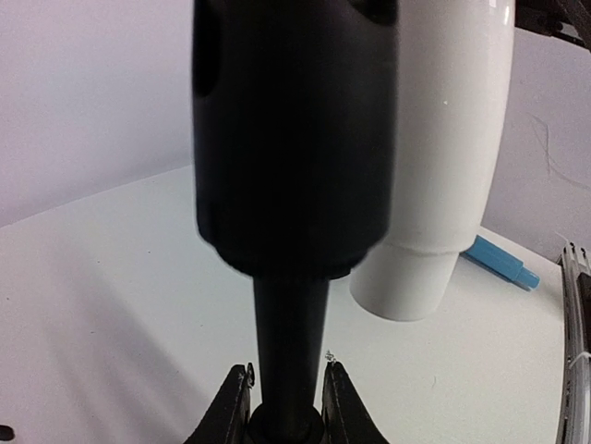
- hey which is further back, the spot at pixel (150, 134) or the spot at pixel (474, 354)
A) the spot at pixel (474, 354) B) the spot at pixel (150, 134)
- B)
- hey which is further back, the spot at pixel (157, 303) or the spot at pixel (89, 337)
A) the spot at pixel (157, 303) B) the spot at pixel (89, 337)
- A)
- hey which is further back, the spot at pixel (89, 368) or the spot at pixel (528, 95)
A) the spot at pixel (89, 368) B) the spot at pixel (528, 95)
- B)
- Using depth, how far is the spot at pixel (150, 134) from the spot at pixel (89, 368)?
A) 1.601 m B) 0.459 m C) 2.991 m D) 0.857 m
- B)
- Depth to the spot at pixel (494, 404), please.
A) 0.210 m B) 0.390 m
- A)
